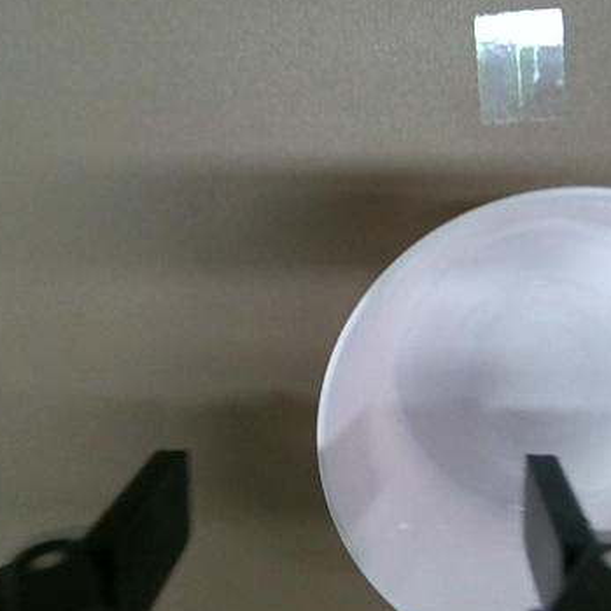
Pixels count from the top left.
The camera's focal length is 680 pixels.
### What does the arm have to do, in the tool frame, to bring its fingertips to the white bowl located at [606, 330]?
right 7.1 cm / up 2.7 cm / forward 3.7 cm

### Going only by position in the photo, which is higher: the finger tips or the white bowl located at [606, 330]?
the white bowl located at [606, 330]

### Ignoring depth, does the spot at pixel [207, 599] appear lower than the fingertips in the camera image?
yes

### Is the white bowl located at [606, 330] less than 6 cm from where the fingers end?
no

